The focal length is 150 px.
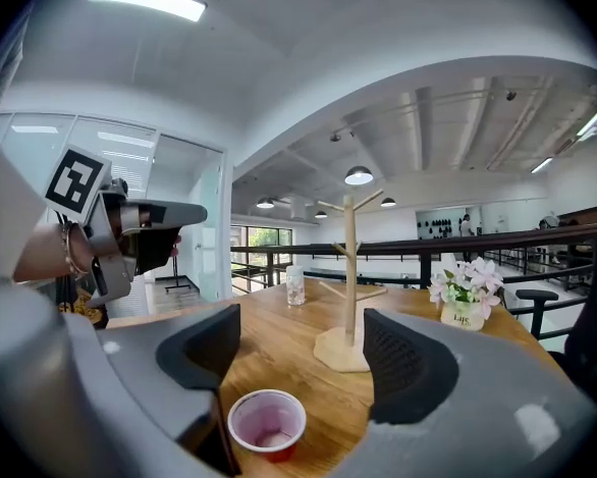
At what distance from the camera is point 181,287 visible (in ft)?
9.994

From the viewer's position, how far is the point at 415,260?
5204mm

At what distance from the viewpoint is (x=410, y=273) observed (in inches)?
208.68

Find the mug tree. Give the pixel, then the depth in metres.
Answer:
[349,273], 0.294 metres

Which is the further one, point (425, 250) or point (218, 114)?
point (218, 114)

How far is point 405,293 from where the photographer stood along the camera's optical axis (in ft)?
1.886

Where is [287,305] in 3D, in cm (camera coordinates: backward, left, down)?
(-57.0, 4.2, 25.7)

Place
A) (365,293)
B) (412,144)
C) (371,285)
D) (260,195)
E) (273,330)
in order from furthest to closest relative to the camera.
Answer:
(260,195), (412,144), (371,285), (365,293), (273,330)

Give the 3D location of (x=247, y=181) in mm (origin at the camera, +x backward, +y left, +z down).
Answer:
(-4898, 1764, -1943)

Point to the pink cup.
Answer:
(267, 423)

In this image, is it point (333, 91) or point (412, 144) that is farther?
point (412, 144)

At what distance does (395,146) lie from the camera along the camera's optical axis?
3431 millimetres

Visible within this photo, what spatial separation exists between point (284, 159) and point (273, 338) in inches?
177.69

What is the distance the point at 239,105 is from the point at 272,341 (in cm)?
309.4

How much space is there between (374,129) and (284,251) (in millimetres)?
3606

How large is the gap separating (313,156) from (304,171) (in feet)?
2.987

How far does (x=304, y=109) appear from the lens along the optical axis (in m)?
1.176

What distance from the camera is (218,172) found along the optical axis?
1.899 metres

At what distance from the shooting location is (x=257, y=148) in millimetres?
1657
